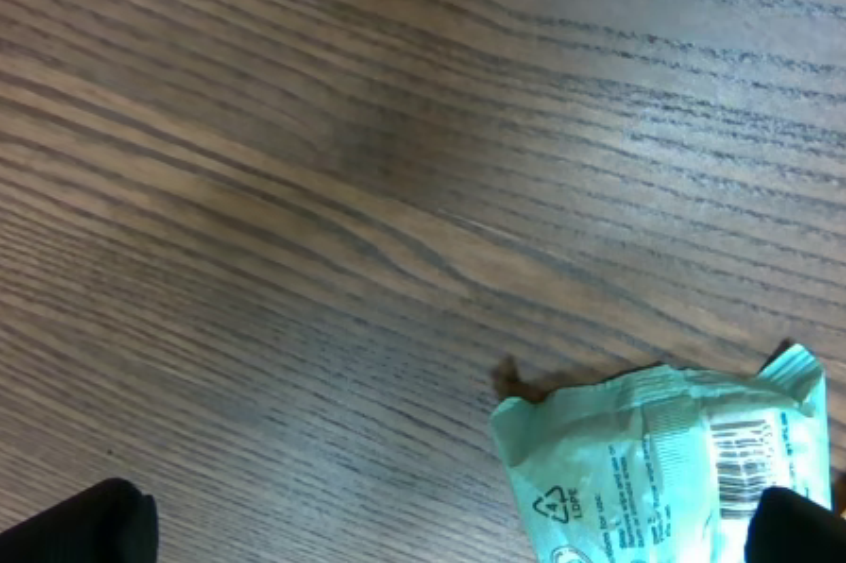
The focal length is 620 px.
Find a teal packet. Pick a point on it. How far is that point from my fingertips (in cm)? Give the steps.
Where the fingertips would meet: pixel (433, 517), depth ≈ 9.5 cm
Teal packet: pixel (646, 456), depth ≈ 14.6 cm
Forward = object depth - fingertip depth = 14.6 - 9.5 = 5.1 cm
Right of the fingertips ≈ 5.0 cm
Down from the fingertips ≈ 0.4 cm
Straight-line distance = sqrt(forward^2 + right^2 + down^2) = sqrt(5.1^2 + 5.0^2 + 0.4^2) = 7.2 cm
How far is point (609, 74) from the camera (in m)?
0.143
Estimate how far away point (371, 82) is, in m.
0.150
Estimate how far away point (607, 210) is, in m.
0.151
